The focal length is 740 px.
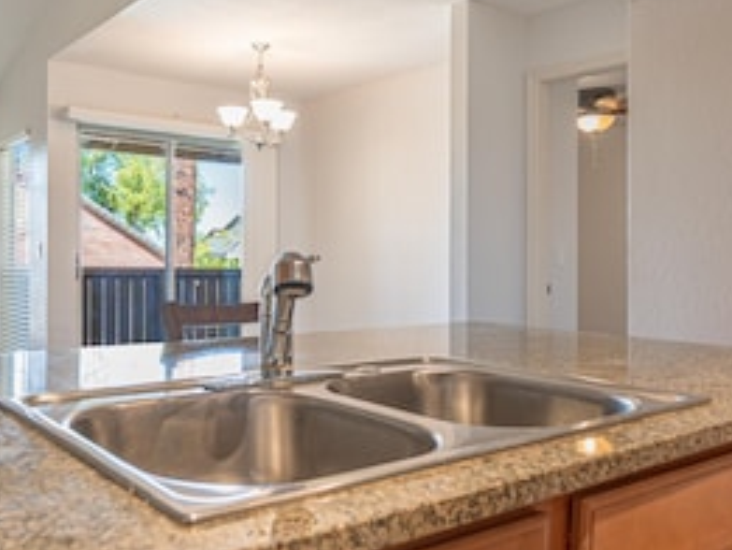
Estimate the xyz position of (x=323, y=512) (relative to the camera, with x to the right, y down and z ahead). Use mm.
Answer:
(-38, 198, 621)

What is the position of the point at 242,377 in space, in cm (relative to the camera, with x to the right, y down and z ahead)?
(-22, 17, 125)

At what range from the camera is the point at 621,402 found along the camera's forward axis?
116 cm

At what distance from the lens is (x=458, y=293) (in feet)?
11.5

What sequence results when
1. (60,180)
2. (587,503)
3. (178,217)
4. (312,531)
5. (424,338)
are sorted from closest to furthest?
(312,531) < (587,503) < (424,338) < (60,180) < (178,217)

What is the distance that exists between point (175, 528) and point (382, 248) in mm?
4199

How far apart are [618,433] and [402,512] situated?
1.32ft

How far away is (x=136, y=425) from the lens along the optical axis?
3.49ft

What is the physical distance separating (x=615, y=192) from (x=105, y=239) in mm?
3755

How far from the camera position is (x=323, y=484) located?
2.20ft

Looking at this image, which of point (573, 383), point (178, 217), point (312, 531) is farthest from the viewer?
point (178, 217)

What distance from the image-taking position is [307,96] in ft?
17.3

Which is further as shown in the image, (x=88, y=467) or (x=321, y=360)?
(x=321, y=360)

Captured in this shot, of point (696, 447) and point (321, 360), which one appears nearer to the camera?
point (696, 447)

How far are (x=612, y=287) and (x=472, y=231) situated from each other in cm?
236

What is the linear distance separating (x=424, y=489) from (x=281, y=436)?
51 centimetres

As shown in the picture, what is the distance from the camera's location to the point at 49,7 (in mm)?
4332

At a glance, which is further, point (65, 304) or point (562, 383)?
point (65, 304)

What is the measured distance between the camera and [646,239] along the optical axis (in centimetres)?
272

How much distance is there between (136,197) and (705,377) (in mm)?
4357

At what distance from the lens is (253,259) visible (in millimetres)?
5258

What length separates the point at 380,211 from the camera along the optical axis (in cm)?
477

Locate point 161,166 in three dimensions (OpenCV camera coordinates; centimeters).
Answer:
(-144, -75, 499)
